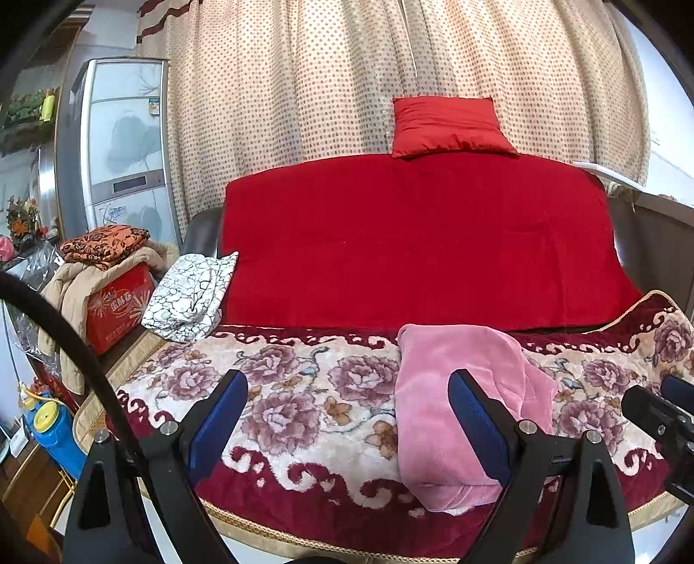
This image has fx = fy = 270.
> Locate a red cushion and estimate the distance from the camera (millimeters).
(446, 126), 693mm
> please estimate depth for the pink corduroy garment
(Unit: millimeters)
The camera is 286mm from the pink corduroy garment.
> Point to the red box, then give the depth in millimeters.
(116, 308), 568mm
